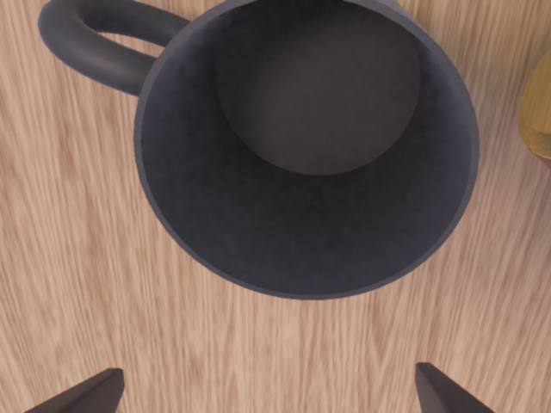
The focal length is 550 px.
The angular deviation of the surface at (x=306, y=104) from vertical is 90 degrees.
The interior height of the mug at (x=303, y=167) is 5.8 centimetres.
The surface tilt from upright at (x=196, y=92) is 5 degrees.
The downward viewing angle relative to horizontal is 58 degrees.
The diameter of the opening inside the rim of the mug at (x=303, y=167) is 7.3 centimetres.
